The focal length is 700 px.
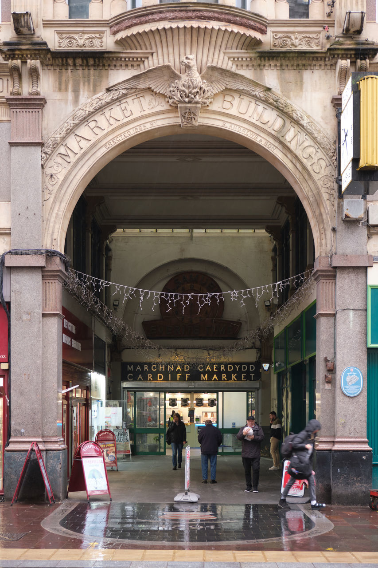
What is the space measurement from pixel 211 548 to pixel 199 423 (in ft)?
62.7

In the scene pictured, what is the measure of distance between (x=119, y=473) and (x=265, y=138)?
10.5 metres

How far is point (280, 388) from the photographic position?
2466 cm

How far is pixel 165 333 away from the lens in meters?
28.9

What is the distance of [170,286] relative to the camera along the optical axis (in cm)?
2925

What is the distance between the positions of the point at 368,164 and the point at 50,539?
8.29m

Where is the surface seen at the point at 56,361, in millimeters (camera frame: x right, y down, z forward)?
(-2704, 1573, 14195)

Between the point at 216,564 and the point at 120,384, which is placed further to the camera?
the point at 120,384

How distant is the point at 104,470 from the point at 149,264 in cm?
1583

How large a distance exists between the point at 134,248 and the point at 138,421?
7.13 metres

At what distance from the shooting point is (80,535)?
1052 centimetres

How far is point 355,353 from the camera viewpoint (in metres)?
14.0

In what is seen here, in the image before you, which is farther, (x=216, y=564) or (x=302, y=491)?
(x=302, y=491)

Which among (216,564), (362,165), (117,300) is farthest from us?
(117,300)

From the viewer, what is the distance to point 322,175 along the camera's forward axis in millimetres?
14570

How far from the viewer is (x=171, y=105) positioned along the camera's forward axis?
14.9m

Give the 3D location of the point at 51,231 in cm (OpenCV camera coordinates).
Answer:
(-285, -109, 1442)

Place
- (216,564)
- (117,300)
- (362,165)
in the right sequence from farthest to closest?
(117,300) → (362,165) → (216,564)

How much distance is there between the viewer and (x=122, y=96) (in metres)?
14.8

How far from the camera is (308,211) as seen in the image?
48.4ft

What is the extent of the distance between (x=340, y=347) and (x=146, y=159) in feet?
29.0

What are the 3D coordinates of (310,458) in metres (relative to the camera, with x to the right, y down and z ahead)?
(2.34, 3.34, 13.41)

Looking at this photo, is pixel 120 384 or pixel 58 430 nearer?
pixel 58 430
